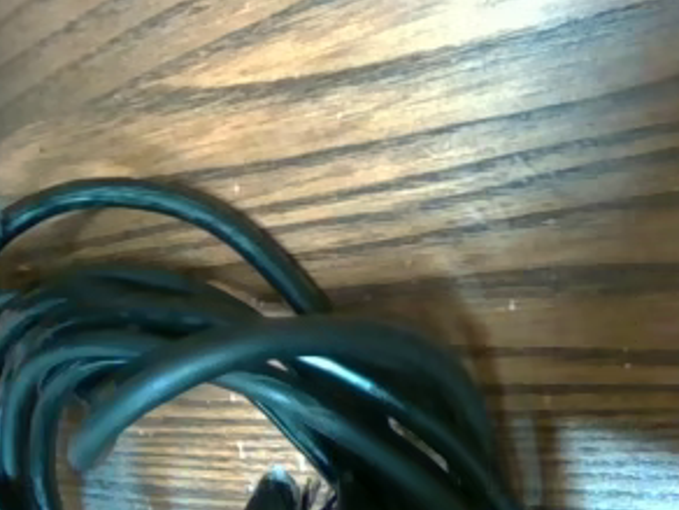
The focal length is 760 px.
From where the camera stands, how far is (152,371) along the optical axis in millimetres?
116

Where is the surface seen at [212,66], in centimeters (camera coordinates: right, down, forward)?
(-2.0, -2.9, 11.6)

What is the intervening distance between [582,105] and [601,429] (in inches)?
1.68

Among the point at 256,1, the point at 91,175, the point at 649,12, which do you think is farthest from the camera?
the point at 91,175

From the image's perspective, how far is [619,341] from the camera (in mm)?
97

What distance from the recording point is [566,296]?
98mm

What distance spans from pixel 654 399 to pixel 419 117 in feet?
0.15

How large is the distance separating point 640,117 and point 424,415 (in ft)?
0.15

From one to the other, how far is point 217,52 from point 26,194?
56 mm

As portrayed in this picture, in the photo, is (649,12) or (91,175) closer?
(649,12)

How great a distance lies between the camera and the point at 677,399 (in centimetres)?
9.5

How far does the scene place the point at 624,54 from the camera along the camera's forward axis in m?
0.09

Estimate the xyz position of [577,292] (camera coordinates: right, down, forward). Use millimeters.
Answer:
(31, 5, 97)

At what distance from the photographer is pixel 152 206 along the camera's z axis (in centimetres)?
12.7

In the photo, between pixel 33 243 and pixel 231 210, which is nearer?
pixel 231 210

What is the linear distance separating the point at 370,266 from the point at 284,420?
26 mm

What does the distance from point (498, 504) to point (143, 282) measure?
69mm

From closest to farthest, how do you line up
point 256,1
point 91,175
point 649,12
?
point 649,12
point 256,1
point 91,175

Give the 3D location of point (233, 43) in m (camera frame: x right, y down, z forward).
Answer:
(-0.016, -0.032, 0.113)

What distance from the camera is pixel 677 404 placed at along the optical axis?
9.5cm

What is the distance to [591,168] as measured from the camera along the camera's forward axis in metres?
0.09

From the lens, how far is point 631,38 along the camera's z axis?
0.09 metres

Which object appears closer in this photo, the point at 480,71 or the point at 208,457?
the point at 480,71
